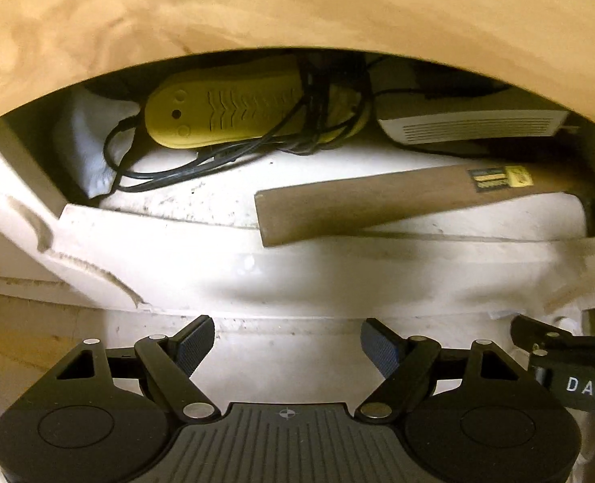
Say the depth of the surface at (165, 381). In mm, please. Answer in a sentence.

The depth of the surface at (165, 381) is 69 millimeters.

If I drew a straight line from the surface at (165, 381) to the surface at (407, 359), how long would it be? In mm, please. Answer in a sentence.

The real-world distance between the surface at (165, 381) and the surface at (407, 359) is approximately 72 millimeters.

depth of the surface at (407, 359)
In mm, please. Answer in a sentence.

The z-distance from the camera to the surface at (407, 359) is 84 millimeters.

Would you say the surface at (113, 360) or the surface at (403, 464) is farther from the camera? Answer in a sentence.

In terms of distance to the camera, between the surface at (113, 360) and the surface at (403, 464) the larger belongs to the surface at (113, 360).

